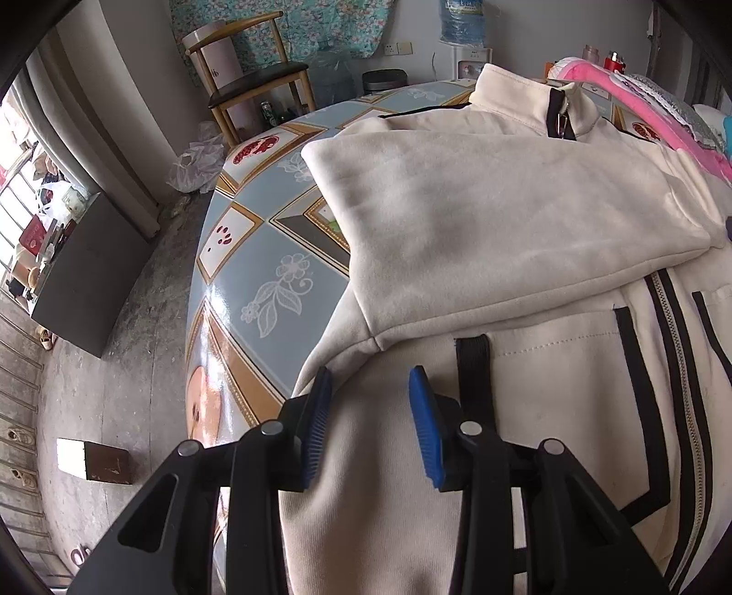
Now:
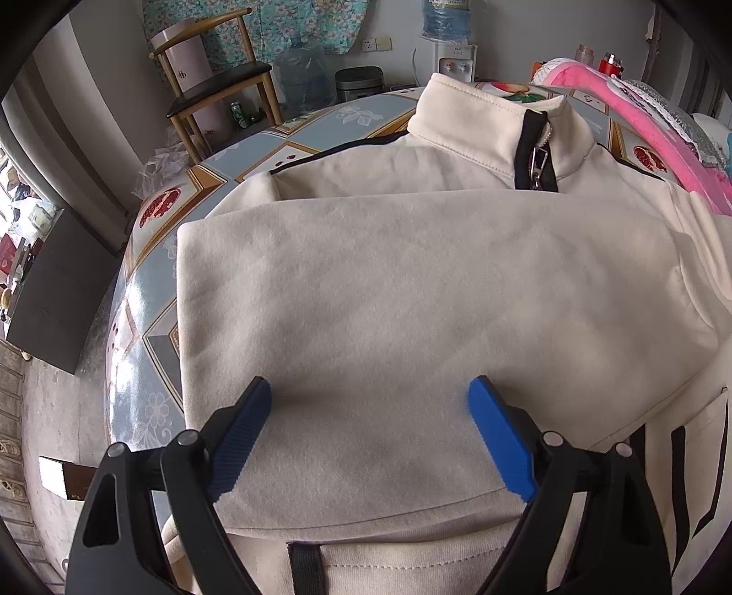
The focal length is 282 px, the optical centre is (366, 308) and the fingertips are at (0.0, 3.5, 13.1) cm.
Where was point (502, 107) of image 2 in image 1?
[535, 87]
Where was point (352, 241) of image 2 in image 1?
[456, 154]
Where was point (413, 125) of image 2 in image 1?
[474, 98]
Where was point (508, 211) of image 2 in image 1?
[549, 148]
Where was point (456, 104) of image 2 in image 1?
[504, 84]
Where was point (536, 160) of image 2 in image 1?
[560, 122]
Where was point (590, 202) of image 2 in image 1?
[600, 150]
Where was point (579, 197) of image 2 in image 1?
[593, 145]
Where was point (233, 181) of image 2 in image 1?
[334, 128]
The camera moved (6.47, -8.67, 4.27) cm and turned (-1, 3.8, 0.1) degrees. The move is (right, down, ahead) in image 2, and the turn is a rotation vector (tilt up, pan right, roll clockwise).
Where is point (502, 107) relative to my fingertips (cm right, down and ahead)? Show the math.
In image 1: (535, 87)
Lens distortion: too large to triangulate
Estimated depth ≈ 14.4 cm
Right of the camera ≈ 9.7 cm
Down from the camera ≈ -14.2 cm
Offset = (right, down, depth) − fingertips = (9.7, -14.2, 14.4) − (0.0, 3.5, 13.1) = (9.7, -17.7, 1.3) cm
Between the fingers? no
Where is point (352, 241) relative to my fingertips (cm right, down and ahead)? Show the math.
In image 1: (456, 154)
Lens distortion: too large to triangulate
Estimated depth ≈ 14.3 cm
Right of the camera = (x − centre x) × depth ÷ focal length = (352 − 366) × 14.3 ÷ 282 = -0.7 cm
Down from the camera = (y − centre y) × depth ÷ focal length = (241 − 308) × 14.3 ÷ 282 = -3.4 cm
Offset = (right, down, depth) − fingertips = (-0.7, -3.4, 14.3) − (0.0, 3.5, 13.1) = (-0.7, -6.9, 1.2) cm
Between the fingers? no
